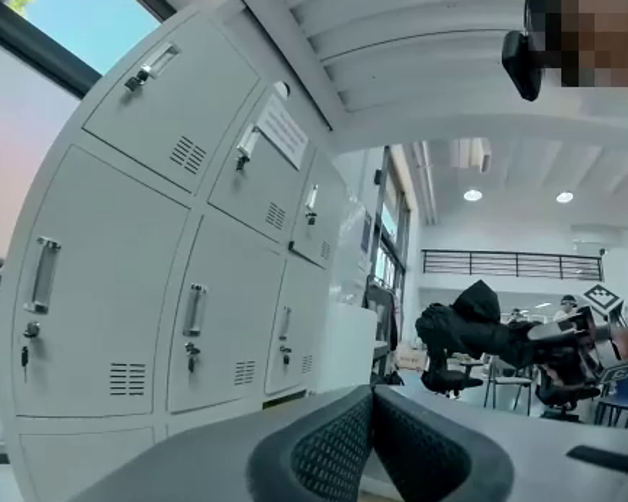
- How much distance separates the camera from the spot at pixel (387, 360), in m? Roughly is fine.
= 1.9
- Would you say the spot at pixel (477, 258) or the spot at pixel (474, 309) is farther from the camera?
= spot at pixel (477, 258)
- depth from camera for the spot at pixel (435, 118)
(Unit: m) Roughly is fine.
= 1.4
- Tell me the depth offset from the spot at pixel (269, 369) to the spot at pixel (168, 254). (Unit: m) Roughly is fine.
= -0.2
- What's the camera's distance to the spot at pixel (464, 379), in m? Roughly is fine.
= 1.6
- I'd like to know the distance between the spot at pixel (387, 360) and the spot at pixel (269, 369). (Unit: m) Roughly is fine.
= 1.8
